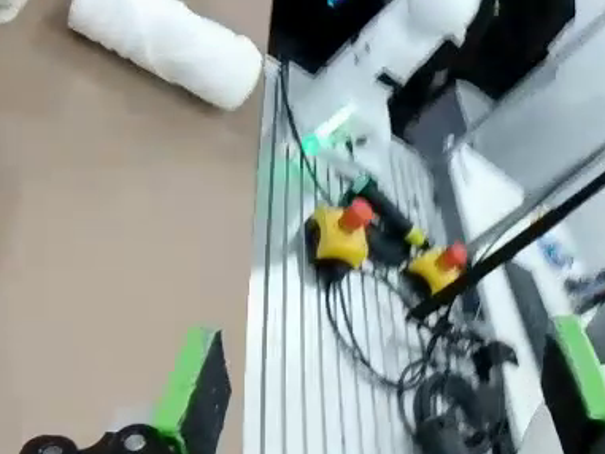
If you measured from the camera, would the point at 426,351 or the point at 151,80 be closer?
point at 151,80
Quick one: depth of the point at 216,102 (centimeters)?
62.2
Looking from the camera, how much further away is the point at 378,297 than the point at 86,237 (centimeters)?
44.8
What is the true 3D distance from the point at 378,297 to the point at 216,102 (centimeters)?
42.6
How far does the camera sit from the point at 142,65 (centimeters)?
58.6
Camera distance of the point at 173,207 (centimeters)?
52.8
What is the true 3D distance from the point at 151,80 to the point at 86,237 (centimeters)?
22.6
